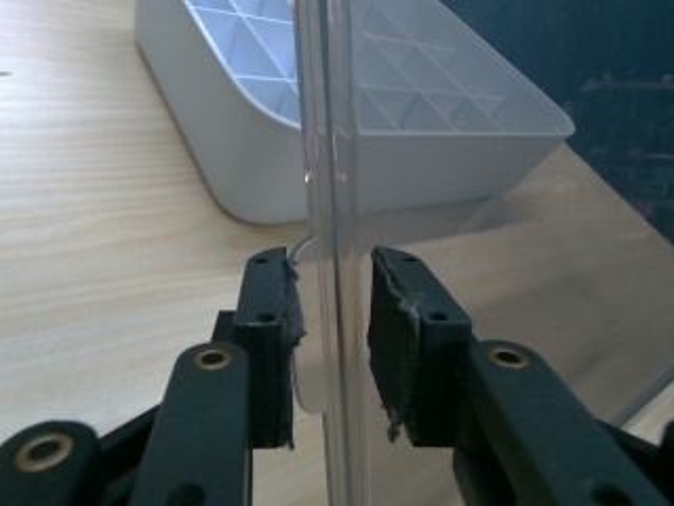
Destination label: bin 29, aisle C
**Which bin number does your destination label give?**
The label gives bin 29.

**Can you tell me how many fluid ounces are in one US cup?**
8 US fluid ounces

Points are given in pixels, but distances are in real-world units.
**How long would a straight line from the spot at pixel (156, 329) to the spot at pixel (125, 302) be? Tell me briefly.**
About 2.0 cm apart.

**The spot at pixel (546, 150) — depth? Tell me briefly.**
19.2 cm.

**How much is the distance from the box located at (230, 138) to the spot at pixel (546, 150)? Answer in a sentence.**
My estimate is 14.6 cm.

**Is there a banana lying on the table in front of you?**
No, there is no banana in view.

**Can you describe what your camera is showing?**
Two black gripper fingers sit open on either side of the edge of a clear plastic panel, with a pale divided container behind it on a light wooden surface.

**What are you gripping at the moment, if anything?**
Nothing yet; jaws open around a clear plastic edge.

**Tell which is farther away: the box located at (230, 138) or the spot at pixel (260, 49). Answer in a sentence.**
The more distant is the spot at pixel (260, 49).

